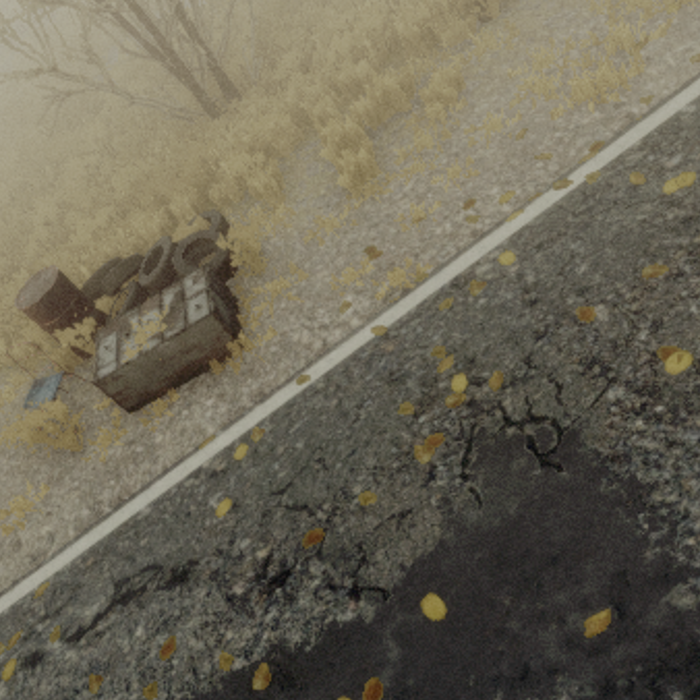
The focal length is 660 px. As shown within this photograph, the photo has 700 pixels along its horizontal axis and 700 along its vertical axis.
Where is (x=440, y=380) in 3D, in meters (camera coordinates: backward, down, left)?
(-4.45, 0.22, -0.58)

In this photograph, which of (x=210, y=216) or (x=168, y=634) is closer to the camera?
(x=168, y=634)

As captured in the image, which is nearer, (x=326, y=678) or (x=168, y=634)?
(x=326, y=678)

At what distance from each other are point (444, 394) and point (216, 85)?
6.96 m

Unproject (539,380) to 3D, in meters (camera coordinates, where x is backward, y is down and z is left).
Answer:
(-4.09, 0.20, -1.12)

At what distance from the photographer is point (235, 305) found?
627 centimetres

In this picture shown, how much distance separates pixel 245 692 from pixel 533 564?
1743mm

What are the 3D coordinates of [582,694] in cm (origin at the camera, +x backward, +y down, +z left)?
(-288, 152, -101)

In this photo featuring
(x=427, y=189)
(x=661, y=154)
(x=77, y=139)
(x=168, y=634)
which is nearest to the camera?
(x=168, y=634)

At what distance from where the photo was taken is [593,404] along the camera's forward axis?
3.81m

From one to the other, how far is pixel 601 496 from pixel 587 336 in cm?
110

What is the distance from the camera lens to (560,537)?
3384mm

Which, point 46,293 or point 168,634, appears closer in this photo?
point 168,634

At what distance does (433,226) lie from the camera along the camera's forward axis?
5839 millimetres

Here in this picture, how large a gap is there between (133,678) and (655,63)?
20.2ft

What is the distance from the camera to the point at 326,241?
21.1ft

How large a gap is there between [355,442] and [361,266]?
203 centimetres

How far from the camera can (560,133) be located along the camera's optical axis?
231 inches

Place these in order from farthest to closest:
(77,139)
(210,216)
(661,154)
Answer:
(77,139)
(210,216)
(661,154)

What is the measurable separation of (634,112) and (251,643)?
4.87 meters

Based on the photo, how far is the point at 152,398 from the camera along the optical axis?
19.8 feet

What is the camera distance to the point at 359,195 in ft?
21.7

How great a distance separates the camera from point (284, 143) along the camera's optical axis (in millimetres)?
7910
